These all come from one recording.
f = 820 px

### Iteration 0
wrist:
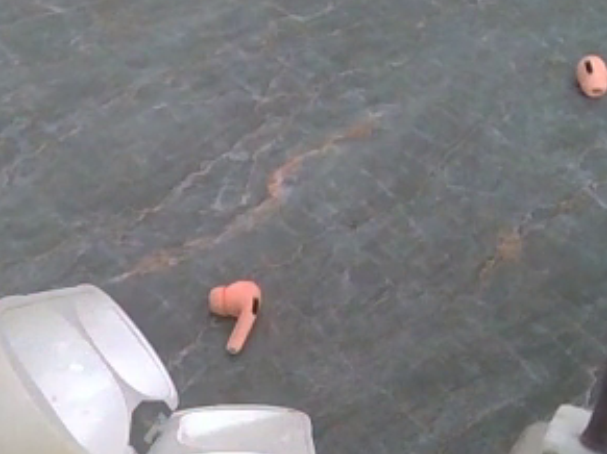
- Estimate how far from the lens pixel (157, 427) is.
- 3.5 in
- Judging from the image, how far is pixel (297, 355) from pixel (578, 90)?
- 9.8 in
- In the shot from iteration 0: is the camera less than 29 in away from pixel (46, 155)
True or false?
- true
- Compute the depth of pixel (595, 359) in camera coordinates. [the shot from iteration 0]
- 14.2 in

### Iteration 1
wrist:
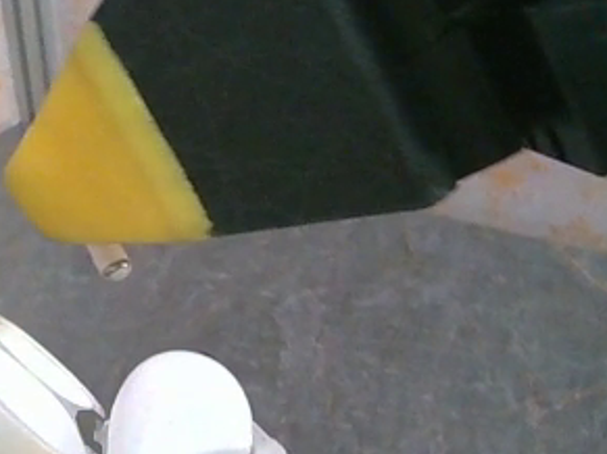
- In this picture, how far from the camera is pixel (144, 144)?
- 4.6 in
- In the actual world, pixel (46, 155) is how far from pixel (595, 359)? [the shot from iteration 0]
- 10.7 in
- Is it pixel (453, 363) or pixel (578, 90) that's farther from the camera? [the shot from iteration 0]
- pixel (578, 90)
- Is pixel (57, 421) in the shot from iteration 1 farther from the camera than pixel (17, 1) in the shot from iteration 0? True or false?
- false
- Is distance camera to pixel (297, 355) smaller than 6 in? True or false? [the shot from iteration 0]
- false
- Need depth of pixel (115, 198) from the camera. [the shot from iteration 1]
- 5.0 in
